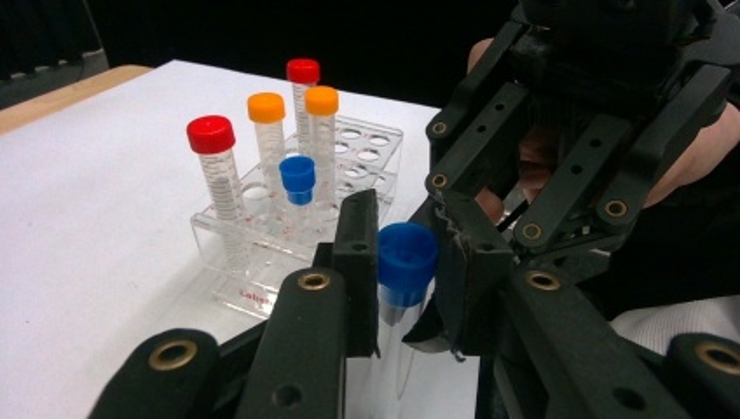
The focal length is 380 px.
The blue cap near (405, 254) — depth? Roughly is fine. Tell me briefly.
It's roughly 94 millimetres from the lens.

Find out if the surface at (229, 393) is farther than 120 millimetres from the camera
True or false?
False

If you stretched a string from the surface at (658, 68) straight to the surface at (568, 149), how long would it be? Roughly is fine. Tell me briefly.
37 millimetres

